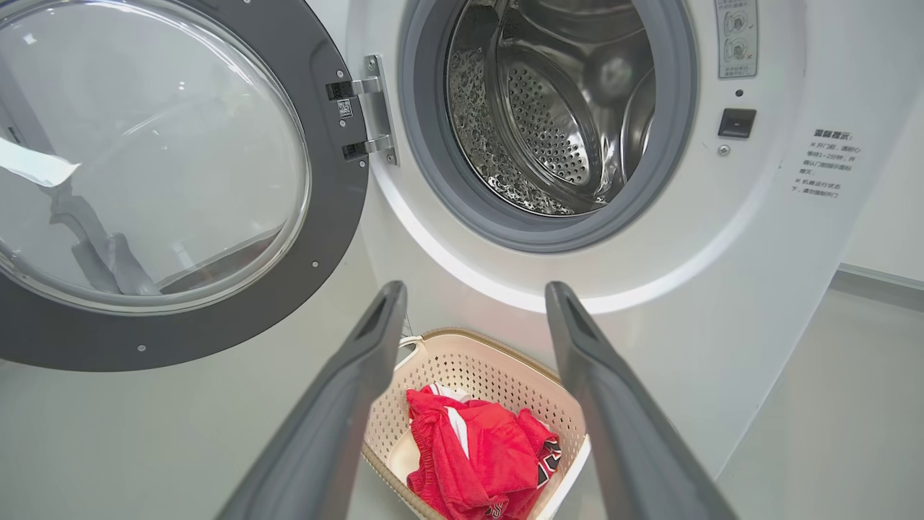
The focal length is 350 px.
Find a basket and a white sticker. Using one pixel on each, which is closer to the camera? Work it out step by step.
Basket: at (460, 360), depth ≈ 58.5 cm
White sticker: at (742, 29), depth ≈ 24.0 cm
Depths: 24.0 < 58.5
Closer to the camera: white sticker
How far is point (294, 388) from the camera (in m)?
0.675
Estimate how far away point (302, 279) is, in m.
0.456
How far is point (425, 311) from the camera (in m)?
0.619
